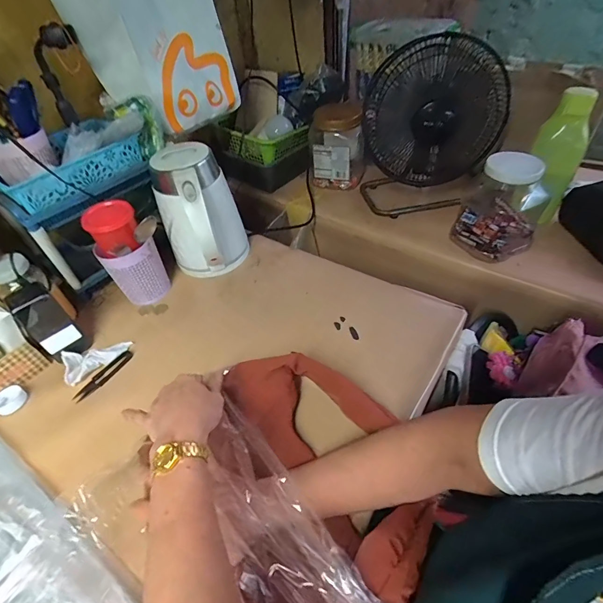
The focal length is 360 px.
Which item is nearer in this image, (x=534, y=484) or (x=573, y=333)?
(x=534, y=484)

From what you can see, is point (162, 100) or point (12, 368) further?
point (162, 100)

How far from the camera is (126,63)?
0.625m

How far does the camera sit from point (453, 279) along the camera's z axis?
0.759 m

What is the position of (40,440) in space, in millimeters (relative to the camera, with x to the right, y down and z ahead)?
(-367, 195, 503)

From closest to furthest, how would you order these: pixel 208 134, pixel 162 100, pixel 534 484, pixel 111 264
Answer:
pixel 534 484, pixel 111 264, pixel 162 100, pixel 208 134

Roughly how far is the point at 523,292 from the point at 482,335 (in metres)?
0.124

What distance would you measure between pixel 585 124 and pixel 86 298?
101.9cm

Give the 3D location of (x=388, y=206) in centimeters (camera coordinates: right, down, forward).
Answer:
(22.3, -24.3, 92.1)

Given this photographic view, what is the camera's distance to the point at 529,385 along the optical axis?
52.2 centimetres

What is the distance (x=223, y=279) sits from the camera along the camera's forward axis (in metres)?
0.696

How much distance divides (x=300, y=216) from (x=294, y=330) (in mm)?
410

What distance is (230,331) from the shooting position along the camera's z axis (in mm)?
611

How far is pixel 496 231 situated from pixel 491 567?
589 mm

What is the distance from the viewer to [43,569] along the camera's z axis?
0.382 meters

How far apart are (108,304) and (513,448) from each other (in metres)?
0.682

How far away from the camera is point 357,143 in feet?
2.888

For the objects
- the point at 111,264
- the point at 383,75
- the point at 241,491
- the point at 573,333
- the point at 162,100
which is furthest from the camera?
the point at 383,75

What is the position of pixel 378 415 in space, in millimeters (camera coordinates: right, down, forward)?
(96, 142, 446)

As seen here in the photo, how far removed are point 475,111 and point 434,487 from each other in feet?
2.289

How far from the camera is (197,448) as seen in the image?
1.077ft

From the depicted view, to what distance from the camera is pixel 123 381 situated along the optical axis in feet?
1.855

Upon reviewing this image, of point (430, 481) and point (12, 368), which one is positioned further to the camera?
point (12, 368)
